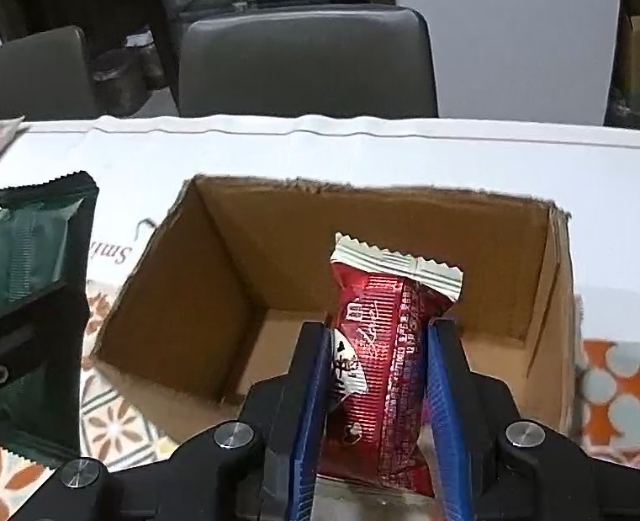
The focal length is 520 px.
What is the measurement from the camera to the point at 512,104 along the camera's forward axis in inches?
53.08

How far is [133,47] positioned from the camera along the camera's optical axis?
2249mm

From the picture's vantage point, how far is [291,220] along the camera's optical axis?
0.333 meters

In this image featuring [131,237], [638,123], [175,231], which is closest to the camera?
[175,231]

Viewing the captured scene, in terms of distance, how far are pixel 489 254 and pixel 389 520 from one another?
18.5cm

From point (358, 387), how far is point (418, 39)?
1.877ft

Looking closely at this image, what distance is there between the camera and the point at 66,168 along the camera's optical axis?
676mm

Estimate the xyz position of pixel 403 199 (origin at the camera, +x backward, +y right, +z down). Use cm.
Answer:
(-29.1, 4.7, -3.5)

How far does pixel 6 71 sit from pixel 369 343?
3.453 ft

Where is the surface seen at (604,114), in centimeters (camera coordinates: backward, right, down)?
(-127.7, 80.8, -40.5)

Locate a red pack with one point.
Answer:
[383, 375]

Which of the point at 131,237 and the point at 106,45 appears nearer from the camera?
the point at 131,237

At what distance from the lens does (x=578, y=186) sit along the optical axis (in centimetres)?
47.5

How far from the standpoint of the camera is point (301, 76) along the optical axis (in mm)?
654

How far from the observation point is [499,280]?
0.320m

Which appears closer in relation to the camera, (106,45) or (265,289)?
(265,289)

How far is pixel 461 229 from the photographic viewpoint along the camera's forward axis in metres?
0.294

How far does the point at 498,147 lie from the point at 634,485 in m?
0.518
